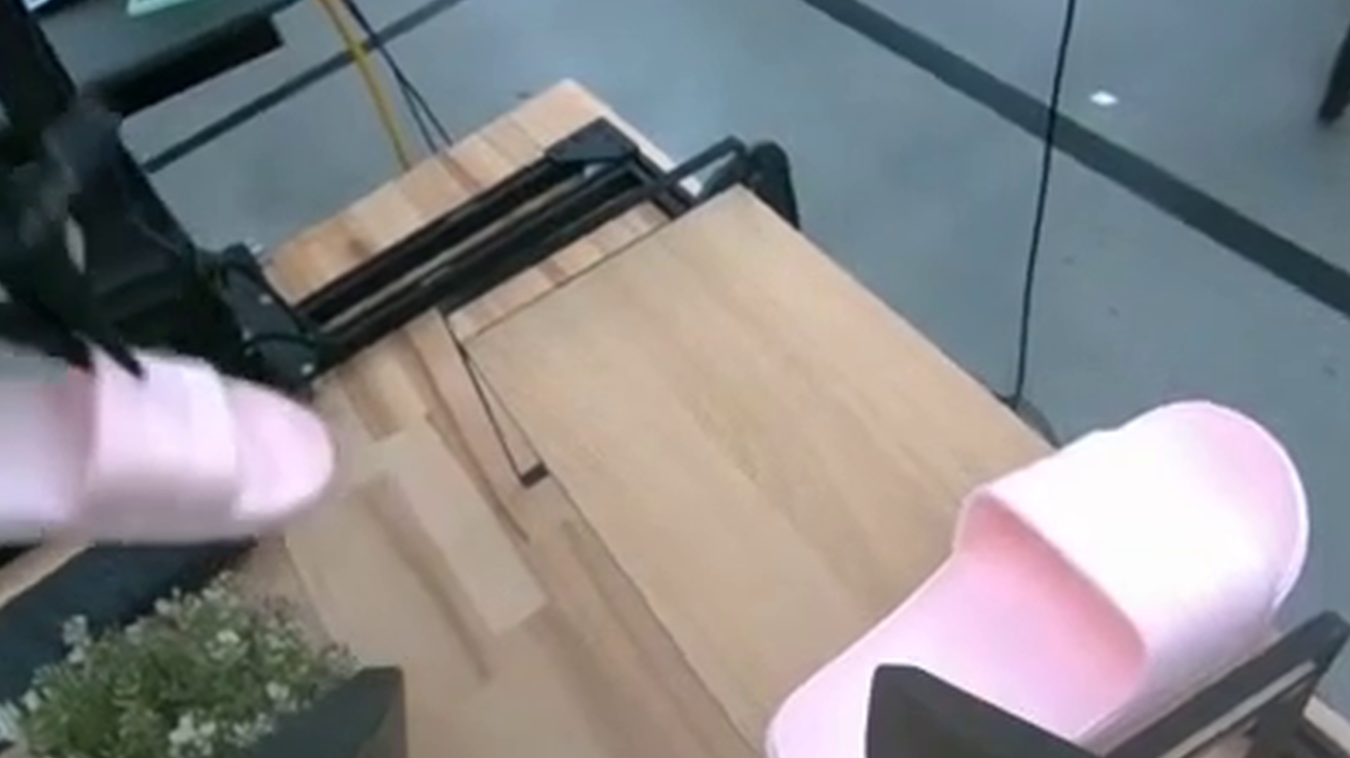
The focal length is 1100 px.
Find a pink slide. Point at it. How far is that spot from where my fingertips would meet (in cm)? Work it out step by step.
Where the fingertips would meet: pixel (652, 701), depth ≈ 10.9 cm
Pink slide: pixel (1106, 593), depth ≈ 38.7 cm
Forward = object depth - fingertip depth = 38.7 - 10.9 = 27.8 cm
Right of the fingertips ≈ 18.8 cm
Down from the fingertips ≈ 0.9 cm
Straight-line distance = √(forward² + right² + down²) = √(27.8² + 18.8² + 0.9²) = 33.6 cm
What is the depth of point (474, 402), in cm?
83.3
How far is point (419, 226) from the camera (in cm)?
96.6
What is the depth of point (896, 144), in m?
2.14
